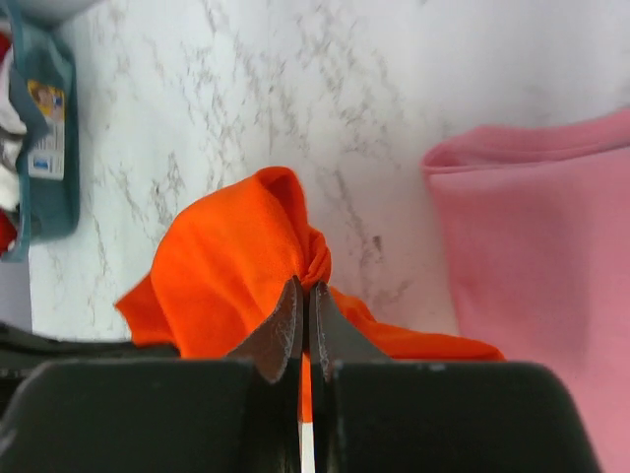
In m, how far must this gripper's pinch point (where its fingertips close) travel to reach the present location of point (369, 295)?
0.18

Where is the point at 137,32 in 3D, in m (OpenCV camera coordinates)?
(-0.222, -0.259, 0.480)

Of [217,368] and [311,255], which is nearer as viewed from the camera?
[217,368]

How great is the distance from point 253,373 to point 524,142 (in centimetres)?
26.7

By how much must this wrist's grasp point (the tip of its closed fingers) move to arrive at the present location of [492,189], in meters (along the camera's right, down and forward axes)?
(0.115, -0.051, 0.093)

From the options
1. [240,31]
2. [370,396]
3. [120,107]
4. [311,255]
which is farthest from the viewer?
[120,107]

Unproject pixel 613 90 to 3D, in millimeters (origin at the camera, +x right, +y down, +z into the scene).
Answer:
(177, -87, 225)

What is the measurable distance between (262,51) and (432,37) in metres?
0.17

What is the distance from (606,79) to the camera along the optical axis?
0.23 metres

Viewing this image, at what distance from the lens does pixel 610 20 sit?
22.4 centimetres

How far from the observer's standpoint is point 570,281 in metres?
0.24

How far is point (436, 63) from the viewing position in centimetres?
28.0

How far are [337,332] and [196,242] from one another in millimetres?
100

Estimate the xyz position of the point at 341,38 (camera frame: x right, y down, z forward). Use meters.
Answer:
(0.023, -0.167, 0.322)

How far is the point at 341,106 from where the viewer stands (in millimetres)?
326

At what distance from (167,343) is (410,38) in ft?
0.94

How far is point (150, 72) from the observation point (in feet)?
1.54

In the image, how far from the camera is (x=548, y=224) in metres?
0.23

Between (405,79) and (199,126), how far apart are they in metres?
0.24

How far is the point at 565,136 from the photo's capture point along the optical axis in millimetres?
238

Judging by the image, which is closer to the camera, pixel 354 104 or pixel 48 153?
pixel 354 104

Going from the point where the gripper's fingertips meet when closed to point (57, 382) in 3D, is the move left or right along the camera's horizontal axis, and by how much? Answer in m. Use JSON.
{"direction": "left", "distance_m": 0.020}

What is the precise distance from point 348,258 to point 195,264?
0.17 m

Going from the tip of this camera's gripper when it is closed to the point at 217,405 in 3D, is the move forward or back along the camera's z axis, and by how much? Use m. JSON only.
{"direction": "back", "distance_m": 0.117}

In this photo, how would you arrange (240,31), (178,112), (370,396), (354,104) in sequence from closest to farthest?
(370,396), (354,104), (240,31), (178,112)

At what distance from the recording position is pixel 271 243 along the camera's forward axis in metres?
0.14

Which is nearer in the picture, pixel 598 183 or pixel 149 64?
pixel 598 183
